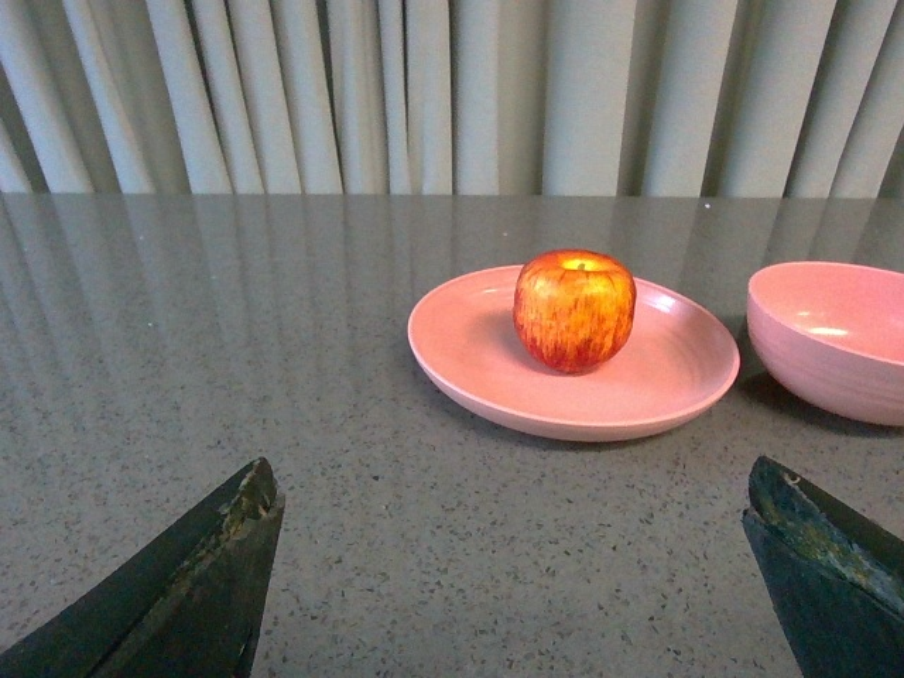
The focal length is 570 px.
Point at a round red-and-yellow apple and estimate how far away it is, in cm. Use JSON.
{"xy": [575, 295], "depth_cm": 29.3}
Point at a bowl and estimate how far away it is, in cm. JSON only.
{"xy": [824, 318], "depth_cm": 36.2}
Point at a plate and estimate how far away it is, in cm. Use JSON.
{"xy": [675, 366], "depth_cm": 33.1}
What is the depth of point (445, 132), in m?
0.68
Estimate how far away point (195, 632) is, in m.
0.07
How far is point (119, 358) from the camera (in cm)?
35.6
